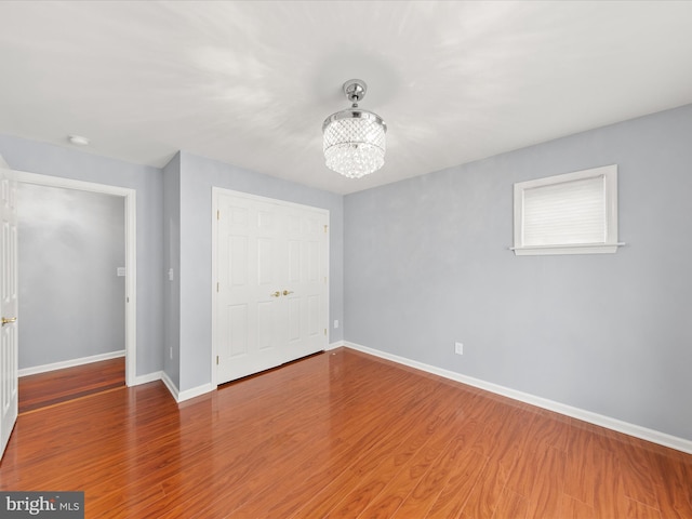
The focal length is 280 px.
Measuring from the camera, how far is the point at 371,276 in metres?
4.12

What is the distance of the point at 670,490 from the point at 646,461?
26 cm

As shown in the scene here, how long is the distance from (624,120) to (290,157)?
9.46ft

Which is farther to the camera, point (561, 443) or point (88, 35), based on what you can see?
point (561, 443)

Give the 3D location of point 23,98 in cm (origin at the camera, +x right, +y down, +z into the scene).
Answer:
(-218, -108, 189)

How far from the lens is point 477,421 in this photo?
2400 millimetres

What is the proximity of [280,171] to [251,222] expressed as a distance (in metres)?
0.71

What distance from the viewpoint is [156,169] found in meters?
3.29

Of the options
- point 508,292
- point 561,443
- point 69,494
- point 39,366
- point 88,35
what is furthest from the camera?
point 39,366

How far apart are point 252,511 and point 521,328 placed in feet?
8.62

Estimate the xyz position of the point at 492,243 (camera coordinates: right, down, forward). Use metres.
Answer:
(1.53, -0.16, 2.93)

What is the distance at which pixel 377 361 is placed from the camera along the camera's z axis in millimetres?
3805

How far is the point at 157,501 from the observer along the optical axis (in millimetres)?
1577

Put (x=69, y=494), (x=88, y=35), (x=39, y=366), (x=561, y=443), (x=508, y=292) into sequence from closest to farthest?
(x=88, y=35), (x=69, y=494), (x=561, y=443), (x=508, y=292), (x=39, y=366)

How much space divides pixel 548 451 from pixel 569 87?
98.0 inches

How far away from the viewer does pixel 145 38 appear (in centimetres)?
138

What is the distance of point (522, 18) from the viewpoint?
1.28 metres

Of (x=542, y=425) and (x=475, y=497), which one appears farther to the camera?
(x=542, y=425)

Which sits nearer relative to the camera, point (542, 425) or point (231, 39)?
point (231, 39)

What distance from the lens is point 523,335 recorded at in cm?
272

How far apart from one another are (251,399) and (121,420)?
105 cm

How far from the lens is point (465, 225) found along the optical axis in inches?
123

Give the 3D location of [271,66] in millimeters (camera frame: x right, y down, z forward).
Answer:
(-419, -1093, 1589)
